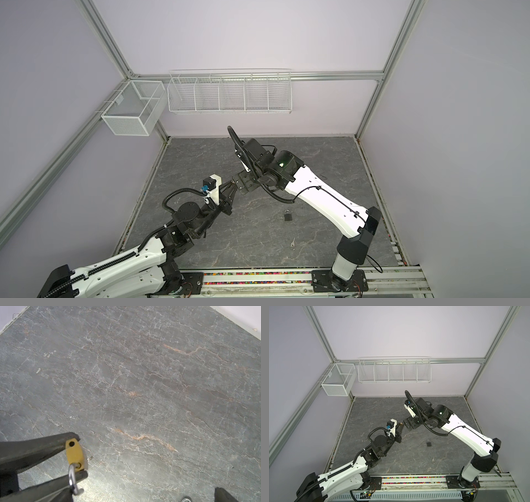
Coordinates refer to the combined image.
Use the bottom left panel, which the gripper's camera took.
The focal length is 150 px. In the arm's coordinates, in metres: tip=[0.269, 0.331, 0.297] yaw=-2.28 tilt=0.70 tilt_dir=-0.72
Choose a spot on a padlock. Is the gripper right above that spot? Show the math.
Padlock: pixel (74, 454)
Spot straight below the gripper: (140, 462)
Error right in the picture ≈ -0.053 m
Error up in the picture ≈ 0.025 m
Picture right, in the arm's axes = (cos(yaw), sin(yaw)) = (cos(-2.28), sin(-2.28)) = (-0.651, -0.759)
Picture up, in the arm's axes = (-sin(yaw), cos(yaw)) = (0.759, -0.651)
Move = error right × picture right + error up × picture up = -0.053 × (-0.651, -0.759) + 0.025 × (0.759, -0.651) = (0.053, 0.024) m
New position = tip + move = (0.269, 0.331) + (0.053, 0.024) = (0.322, 0.355) m
Length of the move = √(0.053² + 0.024²) = 0.058 m
Lined up (within 0.02 m)? 0.058 ≥ 0.02, so no
